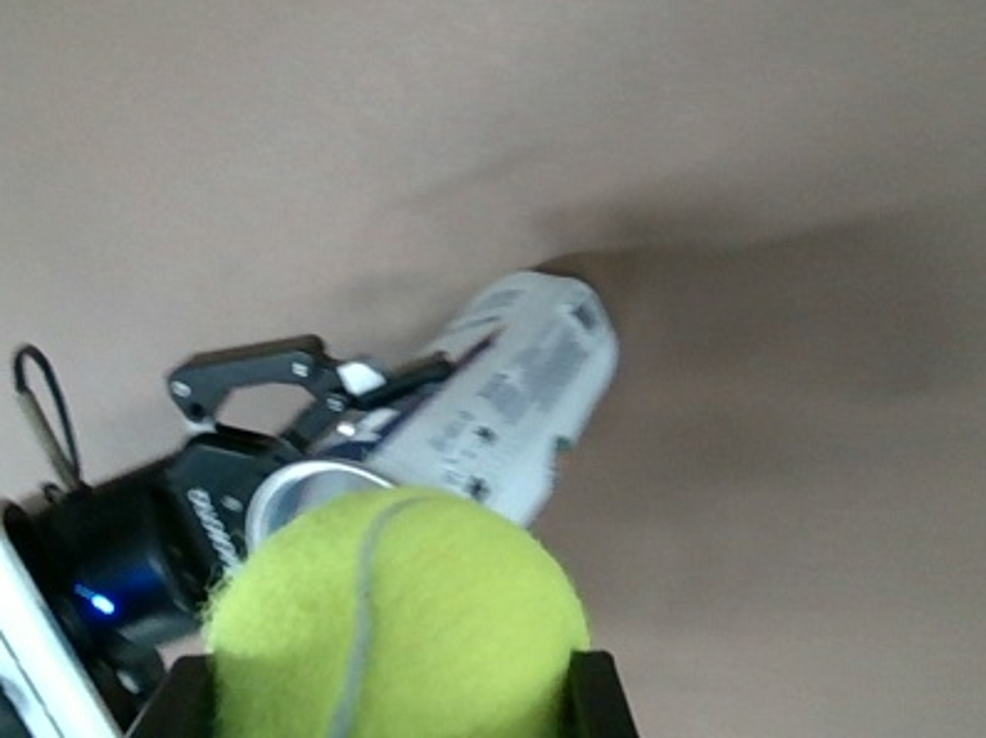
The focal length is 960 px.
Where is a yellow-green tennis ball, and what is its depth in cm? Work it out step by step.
Pixel: (397, 632)
Opposite edges: (220, 717), (563, 690)
Apparent span = √((563 − 220)² + (717 − 690)²) = 344 px
Real span ≈ 4.9 cm
Distance = focal length × real span / apparent span = 960 × 4.9 / 344 = 13.7 cm
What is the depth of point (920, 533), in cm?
42.1
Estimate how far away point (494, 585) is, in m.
0.138
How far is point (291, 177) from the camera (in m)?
0.530
